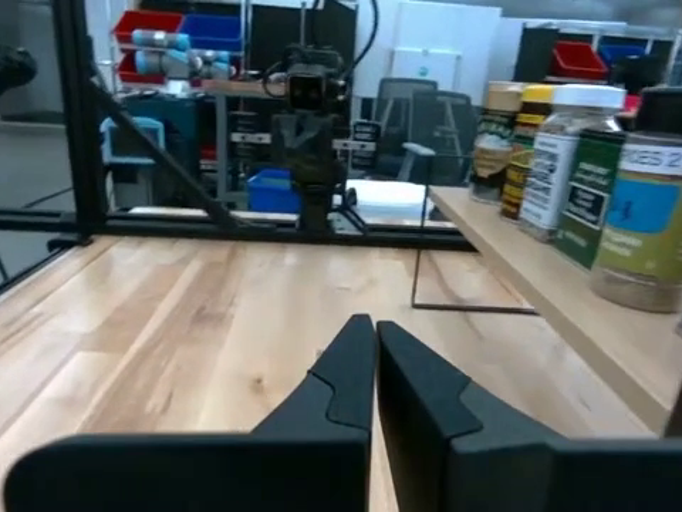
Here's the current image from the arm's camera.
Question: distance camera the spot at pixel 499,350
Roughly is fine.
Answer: 48 centimetres.

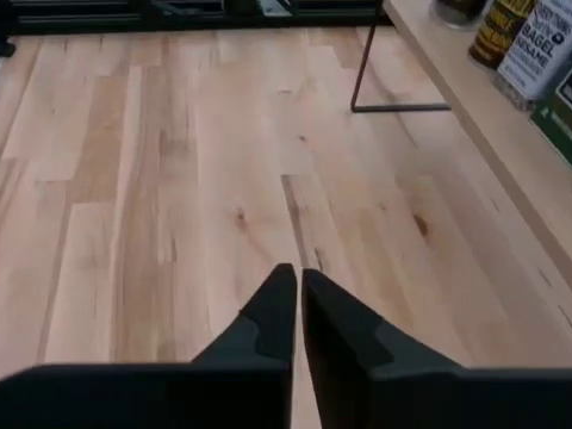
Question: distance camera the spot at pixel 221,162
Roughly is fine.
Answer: 44 centimetres.

